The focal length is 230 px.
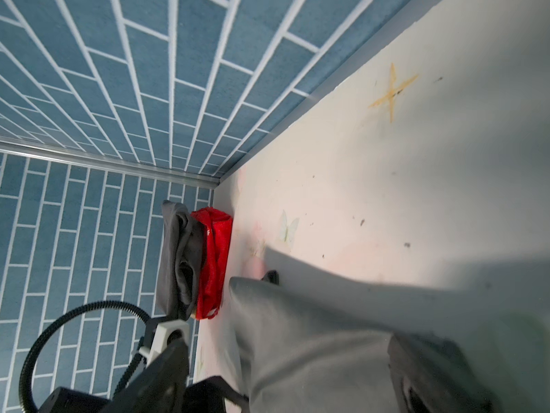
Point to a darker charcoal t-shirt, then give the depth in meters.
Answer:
(177,258), 0.427 meters

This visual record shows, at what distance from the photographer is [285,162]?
0.273 metres

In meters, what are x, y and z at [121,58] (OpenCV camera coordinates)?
(-0.163, -0.147, 0.260)

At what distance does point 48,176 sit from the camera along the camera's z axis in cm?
63.7

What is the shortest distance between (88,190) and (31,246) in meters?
0.177

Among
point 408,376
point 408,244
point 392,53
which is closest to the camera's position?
point 408,376

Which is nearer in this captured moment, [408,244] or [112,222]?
[408,244]

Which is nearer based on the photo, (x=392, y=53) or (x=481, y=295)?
(x=481, y=295)

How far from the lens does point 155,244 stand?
2.365 feet

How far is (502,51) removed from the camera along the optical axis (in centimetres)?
9.4

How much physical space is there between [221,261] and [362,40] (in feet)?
1.301

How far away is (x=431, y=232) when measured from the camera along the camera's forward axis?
0.108m

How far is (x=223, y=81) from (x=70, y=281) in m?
0.683

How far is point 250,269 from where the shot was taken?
33.5cm

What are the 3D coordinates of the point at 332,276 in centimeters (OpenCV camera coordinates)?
(4.4, 4.9, 16.9)

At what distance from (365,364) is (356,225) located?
0.249 feet

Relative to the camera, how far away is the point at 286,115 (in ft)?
1.095

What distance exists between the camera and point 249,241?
1.177 ft
